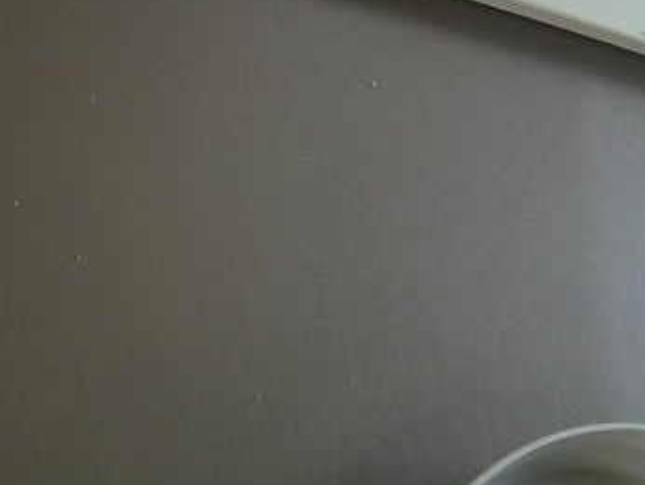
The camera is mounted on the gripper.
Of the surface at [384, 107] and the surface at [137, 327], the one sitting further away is the surface at [384, 107].
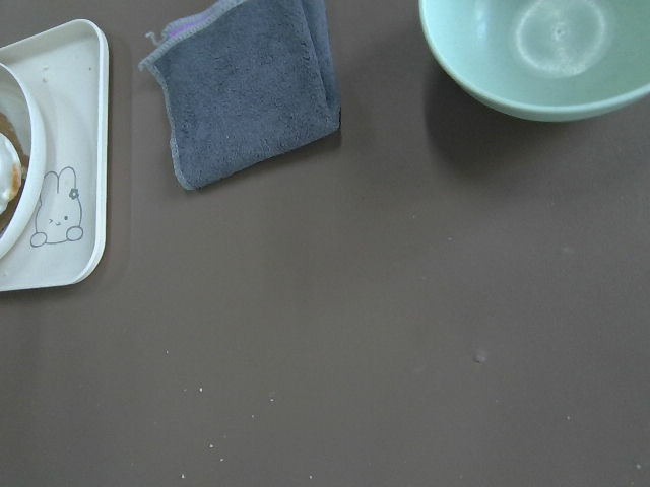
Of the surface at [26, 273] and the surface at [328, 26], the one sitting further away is the surface at [26, 273].
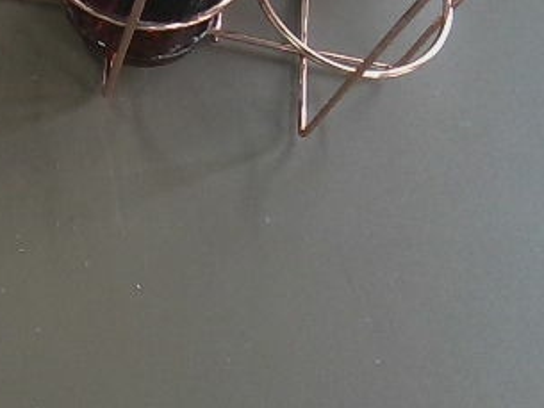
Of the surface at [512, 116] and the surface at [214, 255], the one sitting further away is the surface at [512, 116].
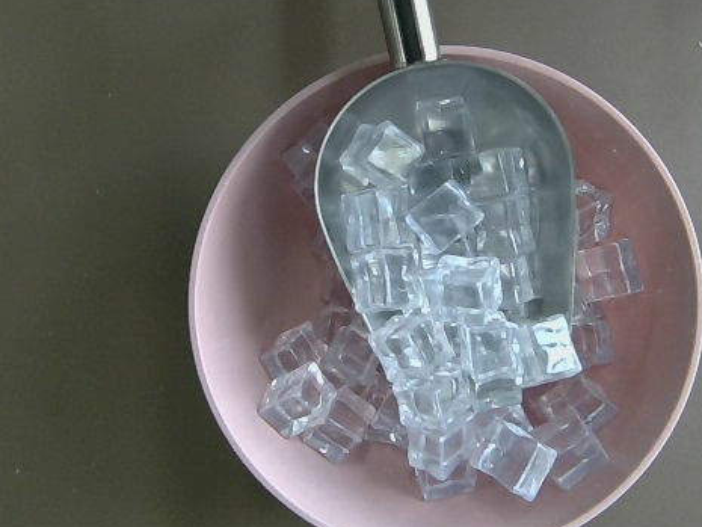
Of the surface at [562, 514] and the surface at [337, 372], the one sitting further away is the surface at [337, 372].
